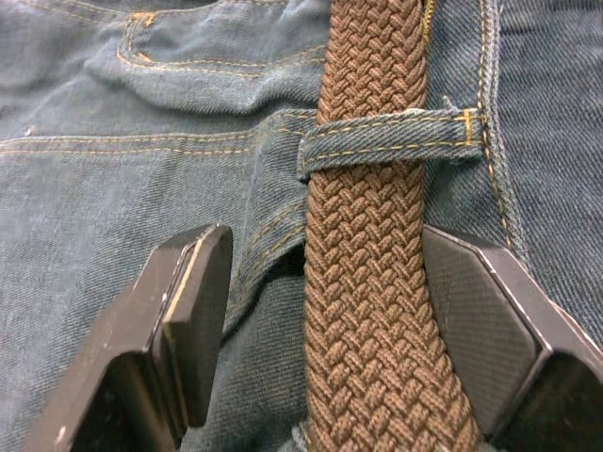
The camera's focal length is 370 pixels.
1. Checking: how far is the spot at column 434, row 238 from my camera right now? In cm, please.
Maybe 9.8 centimeters.
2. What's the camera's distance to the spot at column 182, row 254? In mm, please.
Looks like 78 millimeters.
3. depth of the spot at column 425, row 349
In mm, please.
Looks like 84 millimeters.
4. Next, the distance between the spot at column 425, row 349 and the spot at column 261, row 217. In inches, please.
approx 2.2 inches
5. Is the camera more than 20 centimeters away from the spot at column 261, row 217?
no
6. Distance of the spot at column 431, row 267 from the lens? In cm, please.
It's about 9.7 centimeters away.
